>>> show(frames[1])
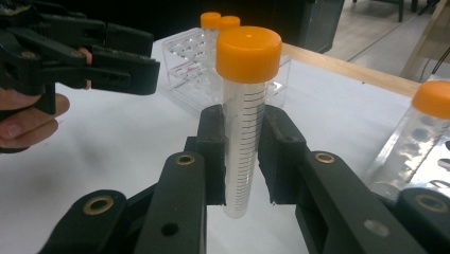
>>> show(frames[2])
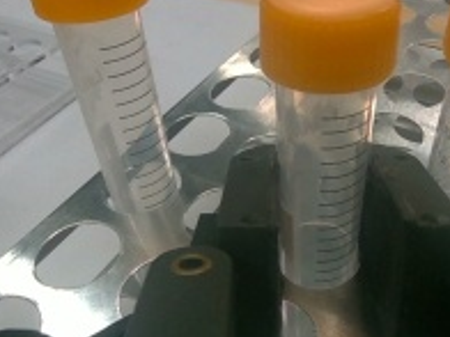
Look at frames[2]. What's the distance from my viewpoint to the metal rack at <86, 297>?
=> 93 millimetres.
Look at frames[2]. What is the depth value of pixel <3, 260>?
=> 101 millimetres.
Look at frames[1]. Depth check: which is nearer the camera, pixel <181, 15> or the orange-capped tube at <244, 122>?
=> The orange-capped tube at <244, 122>.
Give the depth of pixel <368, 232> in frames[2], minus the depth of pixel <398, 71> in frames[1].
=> -1670 millimetres.
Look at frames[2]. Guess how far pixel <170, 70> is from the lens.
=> 311 millimetres.
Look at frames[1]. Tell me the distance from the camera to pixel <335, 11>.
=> 1685 millimetres.
